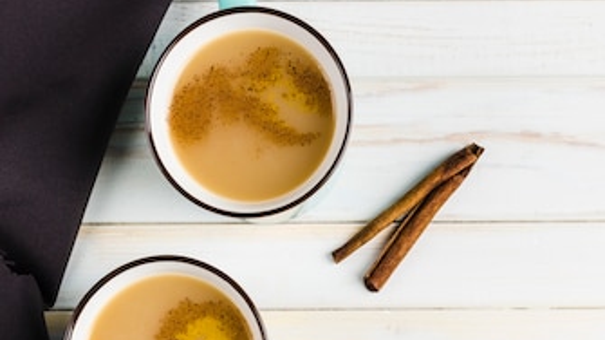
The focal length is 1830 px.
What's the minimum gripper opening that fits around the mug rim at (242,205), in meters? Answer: Around 0.085 meters.
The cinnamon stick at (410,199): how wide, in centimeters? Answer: Around 0.7 centimeters.
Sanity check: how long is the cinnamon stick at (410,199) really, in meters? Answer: Around 0.078 meters.
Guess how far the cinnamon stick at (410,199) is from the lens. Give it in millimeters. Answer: Around 782 millimeters.
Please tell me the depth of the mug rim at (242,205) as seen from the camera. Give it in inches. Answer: Around 29.8 inches.
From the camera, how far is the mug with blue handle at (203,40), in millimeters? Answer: Around 758 millimeters.
